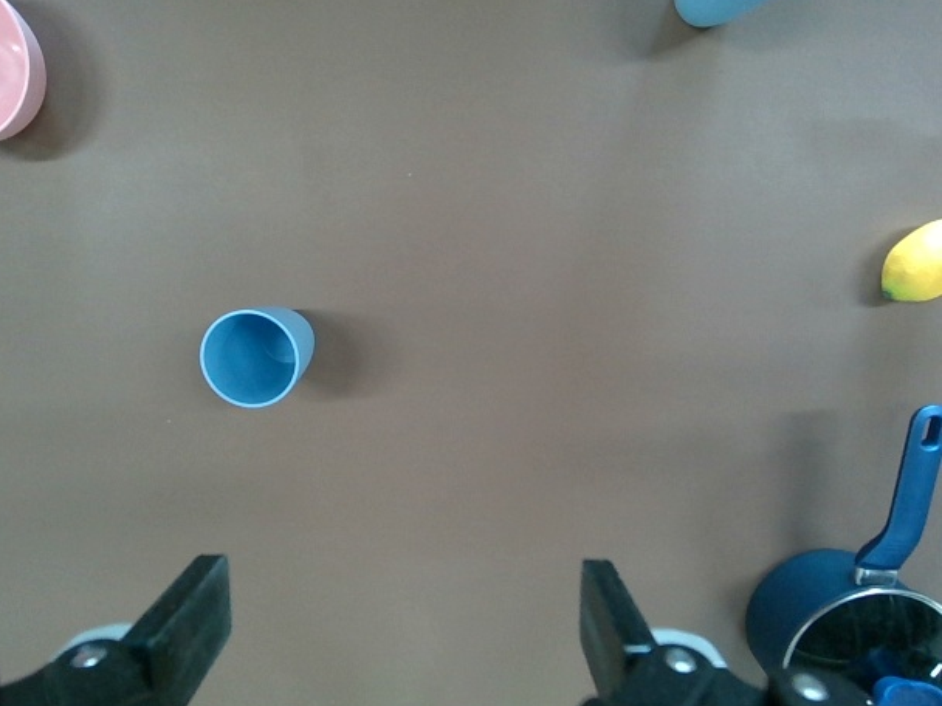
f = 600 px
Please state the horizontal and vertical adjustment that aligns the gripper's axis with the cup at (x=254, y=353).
Left 16.7 centimetres and up 1.5 centimetres.

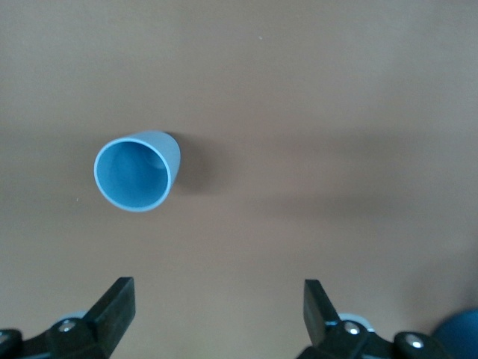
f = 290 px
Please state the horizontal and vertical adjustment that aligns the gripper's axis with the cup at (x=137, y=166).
Left 12.2 centimetres and up 5.3 centimetres.

